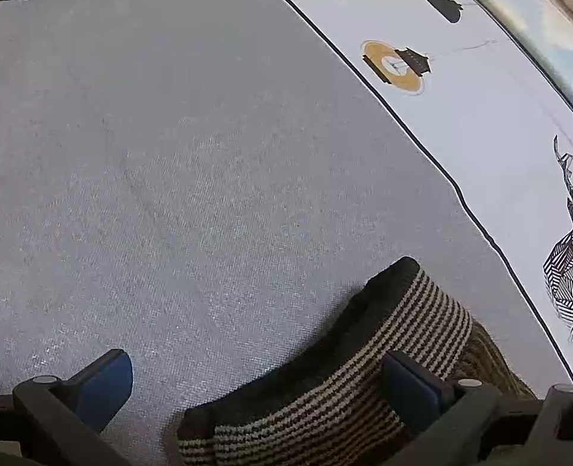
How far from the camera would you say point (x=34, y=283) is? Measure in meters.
roughly 0.194 meters
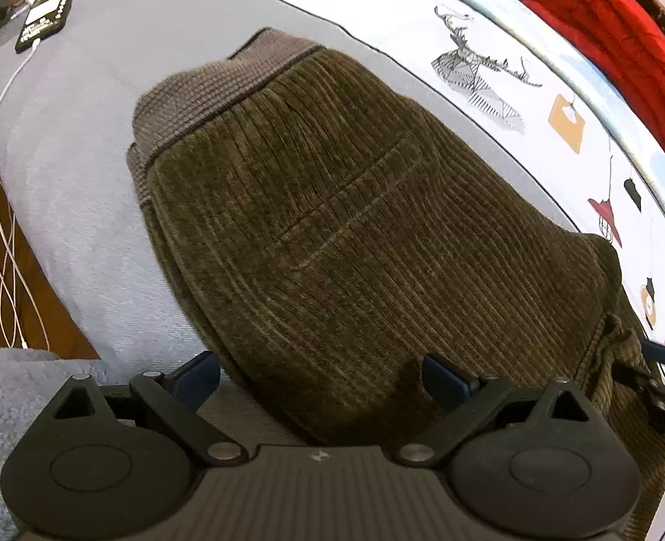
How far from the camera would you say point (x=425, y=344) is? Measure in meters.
roughly 0.172 meters
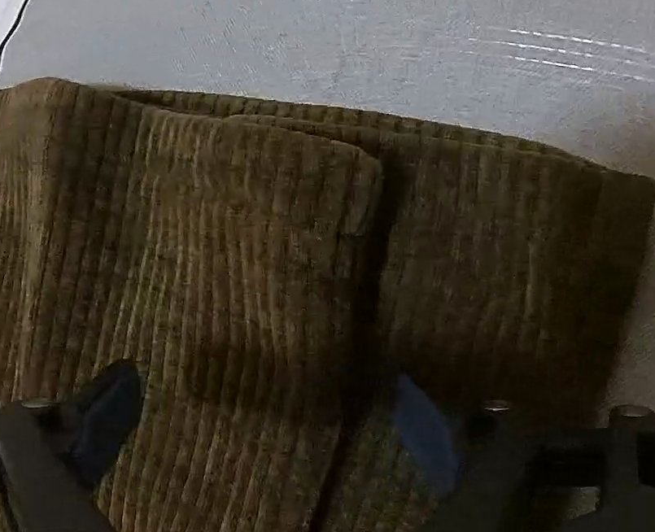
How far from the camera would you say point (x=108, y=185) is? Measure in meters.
roughly 0.174 meters
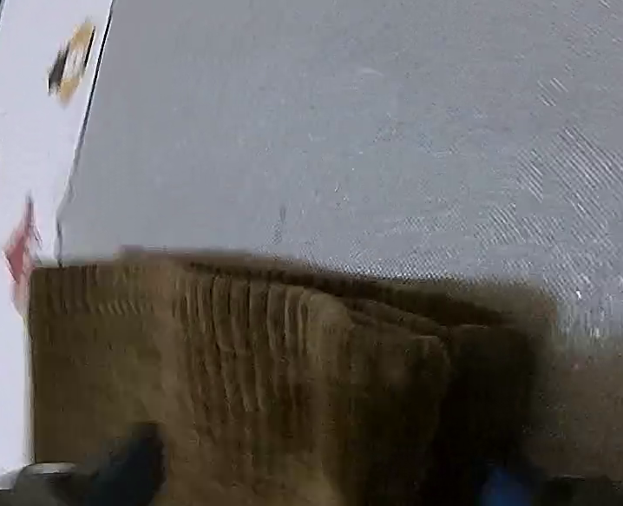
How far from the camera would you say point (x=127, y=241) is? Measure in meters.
roughly 0.293 meters
